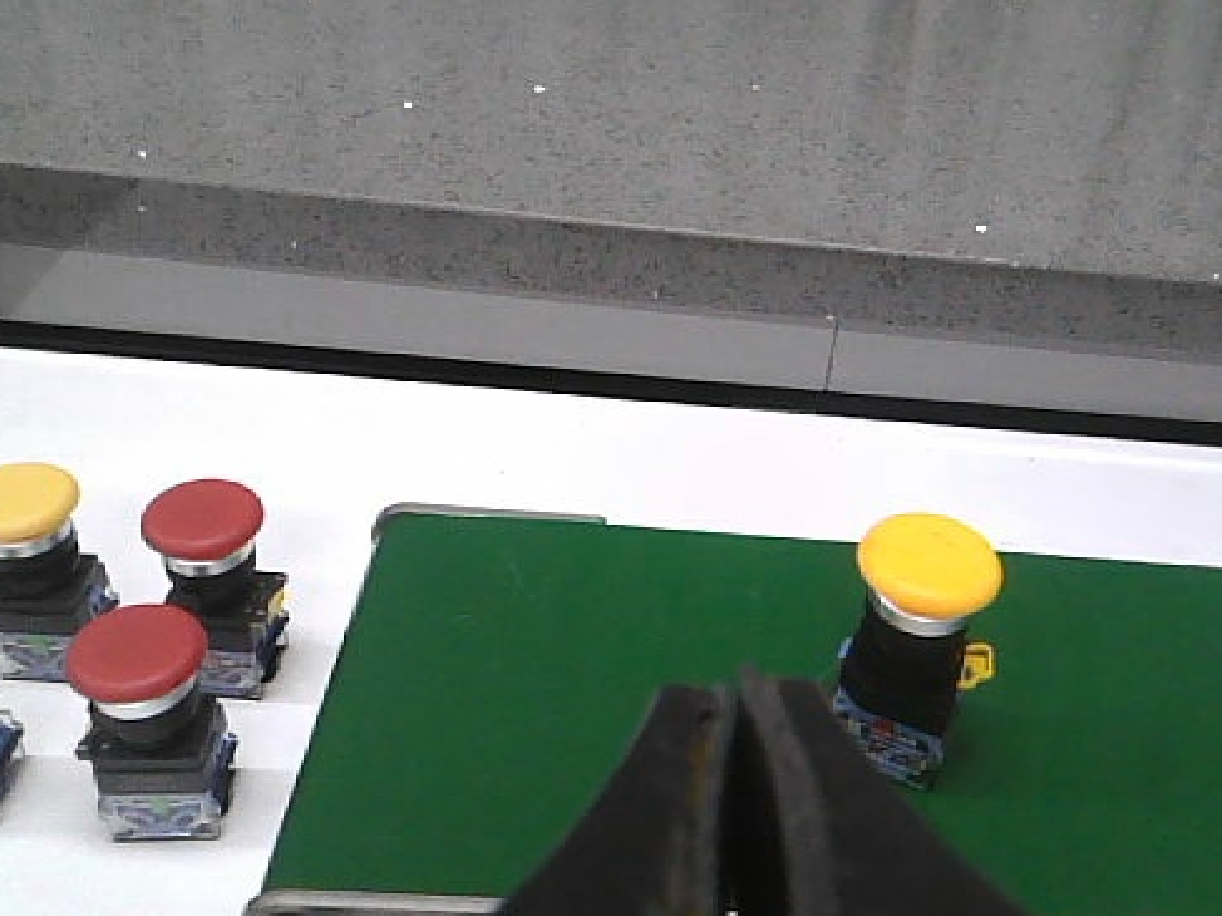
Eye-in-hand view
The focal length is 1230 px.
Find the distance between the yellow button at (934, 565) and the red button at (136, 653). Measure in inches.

9.0 in

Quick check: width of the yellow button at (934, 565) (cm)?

3.7 cm

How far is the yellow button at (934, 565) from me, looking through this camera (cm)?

32.2 cm

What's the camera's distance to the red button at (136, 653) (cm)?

35.8 cm

